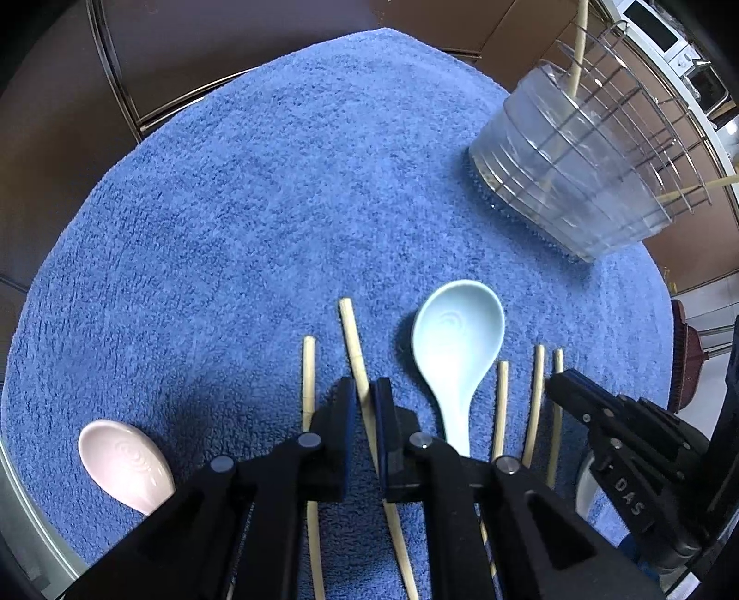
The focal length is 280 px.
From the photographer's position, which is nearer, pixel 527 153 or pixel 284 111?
pixel 527 153

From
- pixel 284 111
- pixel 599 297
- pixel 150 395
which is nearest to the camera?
pixel 150 395

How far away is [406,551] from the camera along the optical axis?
0.109 metres

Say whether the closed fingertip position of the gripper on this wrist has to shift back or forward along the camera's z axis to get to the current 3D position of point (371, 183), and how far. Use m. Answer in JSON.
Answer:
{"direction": "forward", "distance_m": 0.023}

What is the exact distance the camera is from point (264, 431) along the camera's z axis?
113 millimetres

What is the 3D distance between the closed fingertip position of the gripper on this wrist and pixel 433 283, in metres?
0.064

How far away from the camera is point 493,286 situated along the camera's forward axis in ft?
0.516

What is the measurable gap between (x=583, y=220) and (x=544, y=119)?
77 millimetres

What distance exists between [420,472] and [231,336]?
0.097m

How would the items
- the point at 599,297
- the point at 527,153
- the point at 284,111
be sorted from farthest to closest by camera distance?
the point at 599,297, the point at 284,111, the point at 527,153

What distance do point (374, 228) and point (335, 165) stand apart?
4.7cm

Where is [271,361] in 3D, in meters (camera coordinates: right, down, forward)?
(-0.042, 0.023, 0.121)

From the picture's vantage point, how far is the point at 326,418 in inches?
3.70

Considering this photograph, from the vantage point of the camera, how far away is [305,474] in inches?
2.71

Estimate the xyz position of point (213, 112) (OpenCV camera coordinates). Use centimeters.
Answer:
(-10.6, -13.8, 14.0)

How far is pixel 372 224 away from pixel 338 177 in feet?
0.118

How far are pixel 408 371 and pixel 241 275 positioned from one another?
9.3 cm

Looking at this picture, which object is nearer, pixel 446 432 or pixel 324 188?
pixel 446 432

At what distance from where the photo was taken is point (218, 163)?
0.437 feet

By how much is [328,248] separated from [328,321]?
0.121ft

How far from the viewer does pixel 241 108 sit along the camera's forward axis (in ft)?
0.479

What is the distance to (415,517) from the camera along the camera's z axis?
0.383 ft

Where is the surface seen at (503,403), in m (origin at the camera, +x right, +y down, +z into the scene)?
(0.076, 0.051, 0.137)

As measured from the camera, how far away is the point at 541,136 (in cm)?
11.1

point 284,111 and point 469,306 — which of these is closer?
point 469,306

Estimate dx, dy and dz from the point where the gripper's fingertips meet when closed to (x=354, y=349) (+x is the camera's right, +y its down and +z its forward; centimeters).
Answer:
(-0.5, -1.7, -0.3)

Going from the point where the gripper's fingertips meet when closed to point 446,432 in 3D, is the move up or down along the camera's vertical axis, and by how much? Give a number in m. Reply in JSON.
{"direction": "down", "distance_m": 0.025}
